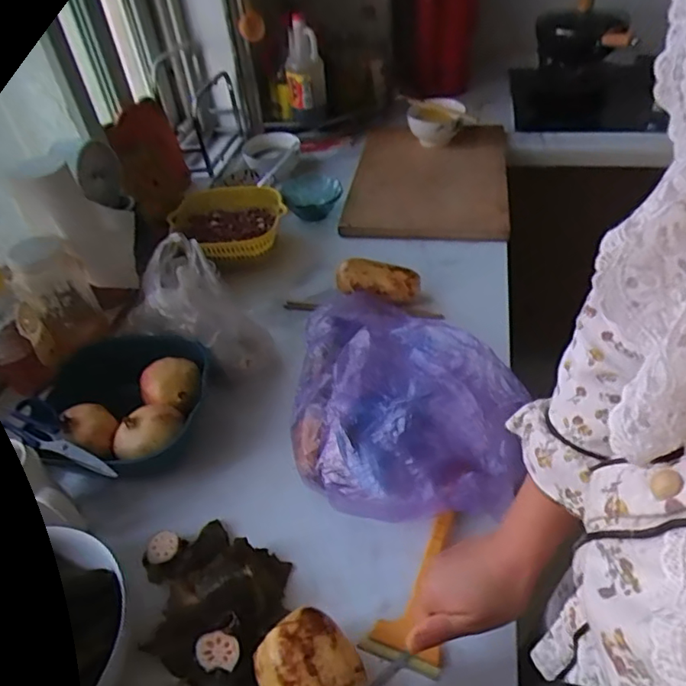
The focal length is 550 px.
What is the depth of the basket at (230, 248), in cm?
96.4
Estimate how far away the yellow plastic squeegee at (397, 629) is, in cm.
56.0
